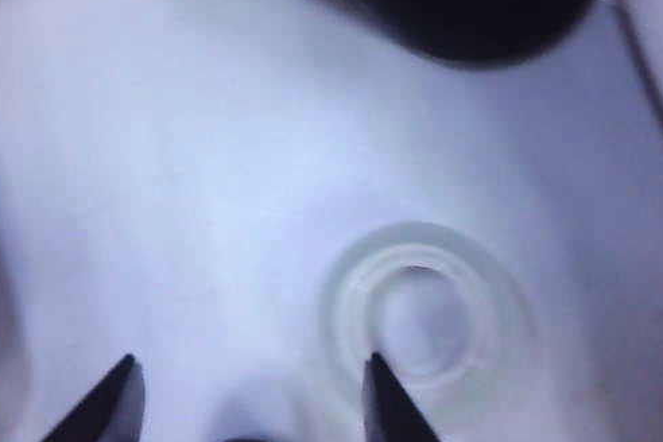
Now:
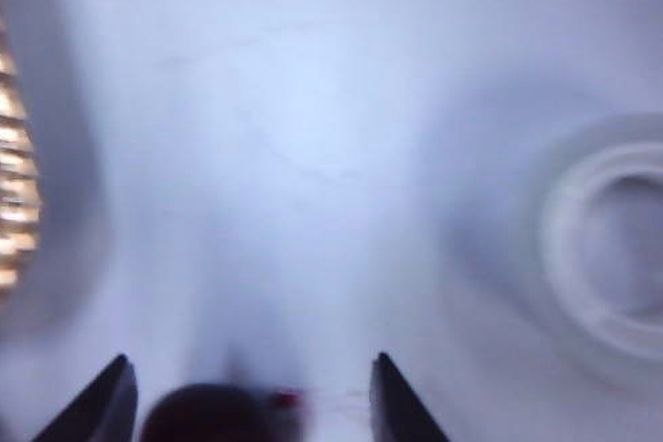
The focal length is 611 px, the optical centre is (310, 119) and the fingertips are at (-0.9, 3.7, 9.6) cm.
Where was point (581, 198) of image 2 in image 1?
[365, 289]
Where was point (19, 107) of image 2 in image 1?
out of view
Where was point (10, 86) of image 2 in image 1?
out of view
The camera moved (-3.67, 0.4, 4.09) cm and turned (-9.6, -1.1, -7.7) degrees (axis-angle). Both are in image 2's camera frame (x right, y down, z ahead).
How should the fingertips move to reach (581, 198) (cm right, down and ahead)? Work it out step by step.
Same point in image 1: (365, 289)
Lens distortion: small
With the camera's turn undone = (365, 289) rotated by (9.6, 1.1, 7.7) degrees = (359, 189)
Shift in x = 359 - 581 = -222 px
Pixels from centre = 359 - 310 = 49 px
Depth = (focal length × move right - pixels from centre × move ahead) / shift = (611 × (-3.67) - 49 × 4.09) / (-222) = (-2242.37 - 200.41) / (-222) = -2442.78 / (-222) = 11.0 cm
Right of the camera = (x - centre x) × depth / focal length = (581 - 310) × 11.0 / 611 = 4.9 cm
Down from the camera = (y - centre y) × depth / focal length = (198 - 119) × 11.0 / 611 = 1.4 cm
From the fingertips = (right, down, depth) - fingertips = (4.9, 1.4, 11.0) - (-0.9, 3.7, 9.6) = (5.8, -2.3, 1.4) cm
If I closed now, would that point be between the fingertips? no
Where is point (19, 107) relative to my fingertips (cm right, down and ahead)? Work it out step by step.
Same point in image 1: out of view, so can't triangulate
Depth by eye ≈ 13.1 cm
Right of the camera = (x - centre x) × depth / focal length = (19 - 310) × 13.1 / 611 = -6.2 cm
Down from the camera = (y - centre y) × depth / focal length = (107 - 119) × 13.1 / 611 = -0.3 cm
From the fingertips = (right, down, depth) - fingertips = (-6.2, -0.3, 13.1) - (-0.9, 3.7, 9.6) = (-5.3, -4.0, 3.5) cm
If I closed now, would that point be between the fingertips? no
